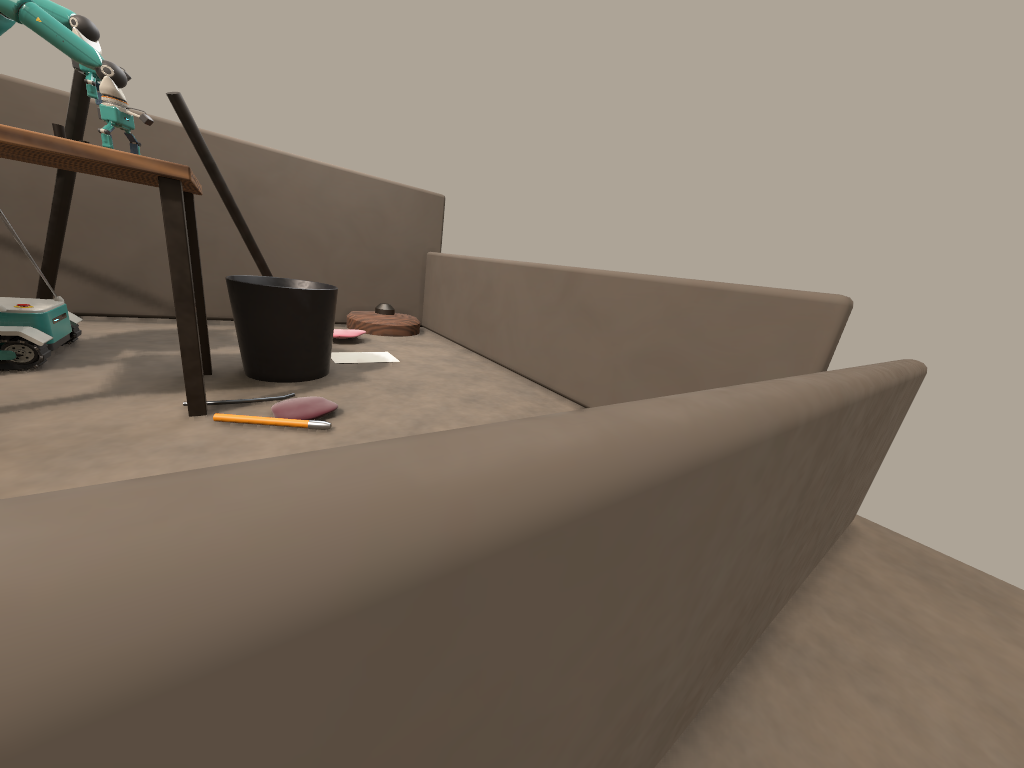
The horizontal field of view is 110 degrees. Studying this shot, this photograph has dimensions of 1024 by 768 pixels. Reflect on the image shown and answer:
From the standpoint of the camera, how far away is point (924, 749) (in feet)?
1.872

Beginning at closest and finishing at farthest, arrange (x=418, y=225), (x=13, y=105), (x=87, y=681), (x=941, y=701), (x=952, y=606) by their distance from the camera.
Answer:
(x=87, y=681) < (x=941, y=701) < (x=952, y=606) < (x=13, y=105) < (x=418, y=225)

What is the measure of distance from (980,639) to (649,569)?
119.1cm

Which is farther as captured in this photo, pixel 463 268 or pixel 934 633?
pixel 463 268

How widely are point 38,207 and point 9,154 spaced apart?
58.73 inches

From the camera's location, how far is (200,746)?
0.091 m

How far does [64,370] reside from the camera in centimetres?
143.9

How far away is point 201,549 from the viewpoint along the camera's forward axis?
9.0cm

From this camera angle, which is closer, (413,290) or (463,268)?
(463,268)

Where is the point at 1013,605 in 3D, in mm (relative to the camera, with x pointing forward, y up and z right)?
(919, -565, 1280)

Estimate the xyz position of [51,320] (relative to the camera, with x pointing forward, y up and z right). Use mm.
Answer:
(1480, 261, -1893)

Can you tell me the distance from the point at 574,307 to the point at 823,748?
165.7 centimetres

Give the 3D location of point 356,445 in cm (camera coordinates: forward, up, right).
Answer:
(14.5, -2.5, -6.3)

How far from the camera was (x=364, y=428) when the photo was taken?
133.3cm

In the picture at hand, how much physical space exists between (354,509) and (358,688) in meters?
0.060

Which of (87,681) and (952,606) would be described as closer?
(87,681)

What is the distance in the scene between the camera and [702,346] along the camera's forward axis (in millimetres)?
1383

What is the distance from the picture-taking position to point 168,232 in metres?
1.061

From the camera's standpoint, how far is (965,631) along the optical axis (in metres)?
0.814

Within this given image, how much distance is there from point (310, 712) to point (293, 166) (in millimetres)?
3282

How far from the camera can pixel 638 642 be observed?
269 millimetres

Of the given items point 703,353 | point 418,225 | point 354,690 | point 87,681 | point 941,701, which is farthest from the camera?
point 418,225

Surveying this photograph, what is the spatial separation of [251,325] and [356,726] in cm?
179.9
